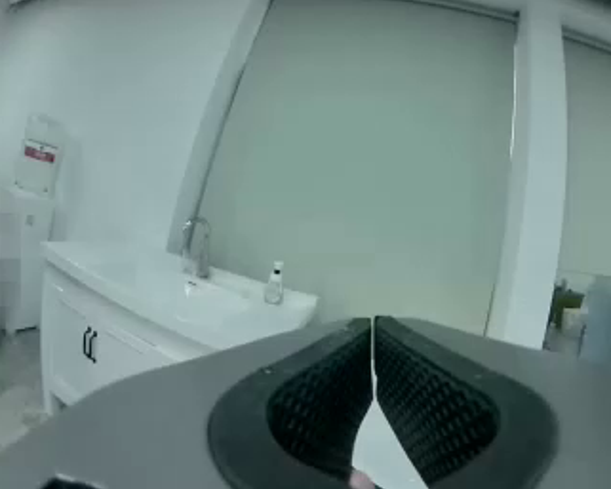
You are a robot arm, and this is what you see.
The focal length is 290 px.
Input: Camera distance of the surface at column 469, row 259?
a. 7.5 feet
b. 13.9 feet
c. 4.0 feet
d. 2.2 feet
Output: c
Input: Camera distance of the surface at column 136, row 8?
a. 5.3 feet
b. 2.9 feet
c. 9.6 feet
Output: a
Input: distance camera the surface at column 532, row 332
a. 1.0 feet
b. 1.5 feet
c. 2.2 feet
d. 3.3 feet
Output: d
